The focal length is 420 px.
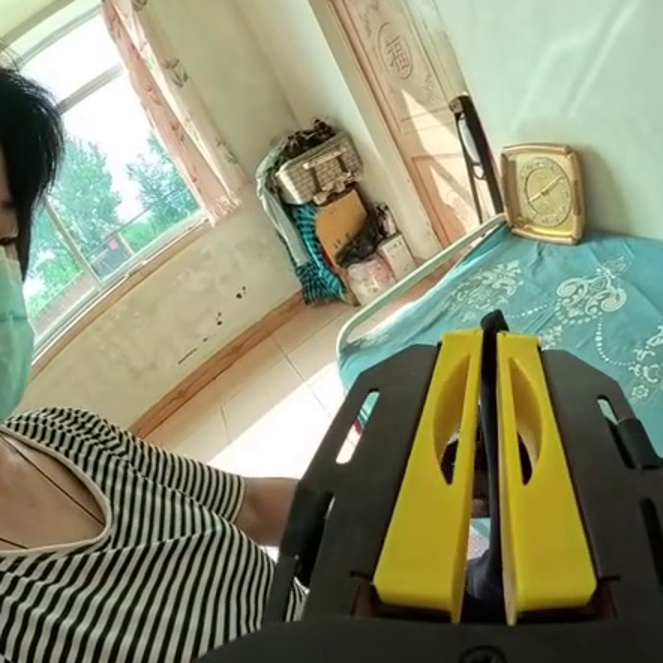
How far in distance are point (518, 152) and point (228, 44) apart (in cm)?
287.0

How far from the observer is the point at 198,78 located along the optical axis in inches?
122.51

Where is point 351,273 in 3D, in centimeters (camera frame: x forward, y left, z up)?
(303.7, -13.6, 41.1)

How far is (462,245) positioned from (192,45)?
297.6 cm

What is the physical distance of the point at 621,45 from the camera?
79.8 cm

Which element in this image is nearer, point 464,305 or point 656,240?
point 656,240

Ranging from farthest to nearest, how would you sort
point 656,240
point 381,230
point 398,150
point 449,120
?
point 381,230, point 398,150, point 449,120, point 656,240

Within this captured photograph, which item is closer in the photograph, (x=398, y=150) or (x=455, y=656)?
(x=455, y=656)

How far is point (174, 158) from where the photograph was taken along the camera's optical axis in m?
3.19

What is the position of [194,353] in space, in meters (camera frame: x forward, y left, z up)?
(3.862, 1.258, -0.183)

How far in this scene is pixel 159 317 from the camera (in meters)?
3.68

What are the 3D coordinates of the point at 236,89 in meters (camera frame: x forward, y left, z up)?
(3.205, 0.894, 1.921)

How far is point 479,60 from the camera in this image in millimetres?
1335

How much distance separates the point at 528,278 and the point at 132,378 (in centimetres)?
354.3

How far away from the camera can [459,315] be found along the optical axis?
4.477 feet

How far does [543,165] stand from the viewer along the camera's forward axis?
1.29 metres

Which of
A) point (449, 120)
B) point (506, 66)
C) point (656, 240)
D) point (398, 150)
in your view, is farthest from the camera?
point (398, 150)

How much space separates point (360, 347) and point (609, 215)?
0.99m

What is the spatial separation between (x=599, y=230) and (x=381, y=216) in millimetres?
1874

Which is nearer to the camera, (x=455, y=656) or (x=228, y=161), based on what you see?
(x=455, y=656)

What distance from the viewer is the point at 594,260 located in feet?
3.81

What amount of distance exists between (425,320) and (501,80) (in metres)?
0.93

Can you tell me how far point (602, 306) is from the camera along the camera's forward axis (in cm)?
99.6
